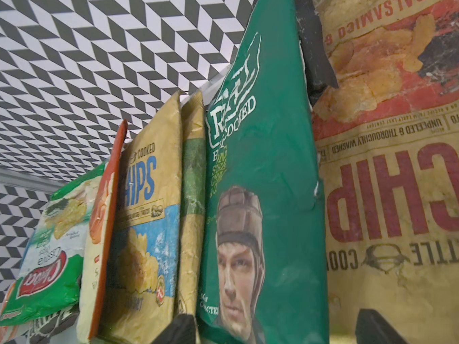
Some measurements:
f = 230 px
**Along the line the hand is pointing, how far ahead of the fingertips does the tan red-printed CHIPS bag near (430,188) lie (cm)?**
Around 6.3 cm

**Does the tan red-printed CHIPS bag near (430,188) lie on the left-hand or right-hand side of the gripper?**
Right

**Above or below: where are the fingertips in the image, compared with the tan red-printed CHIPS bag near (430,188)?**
Below

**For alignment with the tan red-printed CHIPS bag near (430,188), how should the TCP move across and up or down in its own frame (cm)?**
10.3 cm to the right; 2.6 cm up

